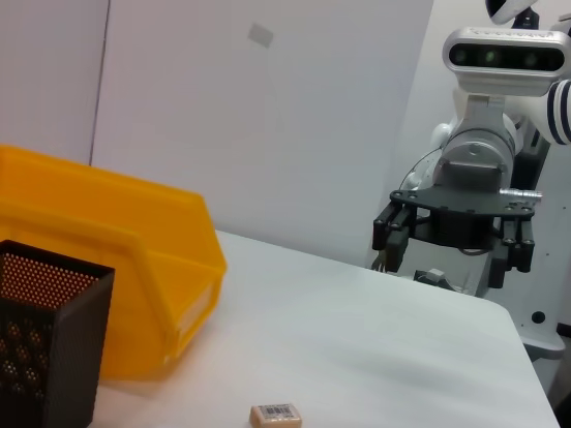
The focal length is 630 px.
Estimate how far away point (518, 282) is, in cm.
210.8
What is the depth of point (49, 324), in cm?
32.1
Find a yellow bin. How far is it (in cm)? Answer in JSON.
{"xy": [159, 286], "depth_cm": 43.3}
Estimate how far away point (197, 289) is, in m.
0.505
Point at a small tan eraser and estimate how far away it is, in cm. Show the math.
Position in the image: (270, 419)
Endpoints: (250, 421), (300, 418)
Span in the image = √((300 − 250)² + (421 − 418)²) = 50 px
Actual span ≈ 3.5 cm
Distance = focal length × actual span / span in the image = 630 × 3.5 / 50 = 44.1 cm
